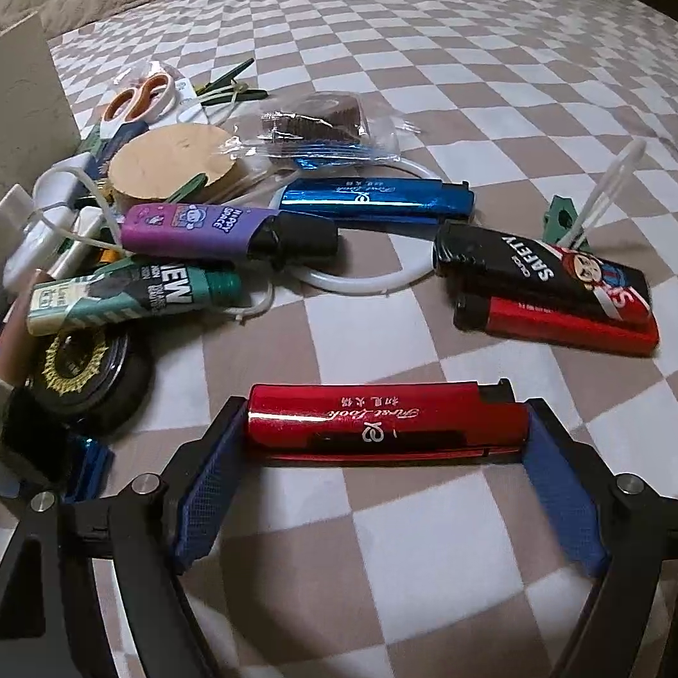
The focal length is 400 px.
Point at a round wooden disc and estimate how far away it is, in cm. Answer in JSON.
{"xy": [161, 160], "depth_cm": 15.7}
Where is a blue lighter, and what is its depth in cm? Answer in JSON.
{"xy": [339, 198], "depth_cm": 15.8}
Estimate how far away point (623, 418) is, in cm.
11.1
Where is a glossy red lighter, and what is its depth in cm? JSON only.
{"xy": [325, 424], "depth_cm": 10.1}
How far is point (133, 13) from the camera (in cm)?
47.9
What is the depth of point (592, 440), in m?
0.107
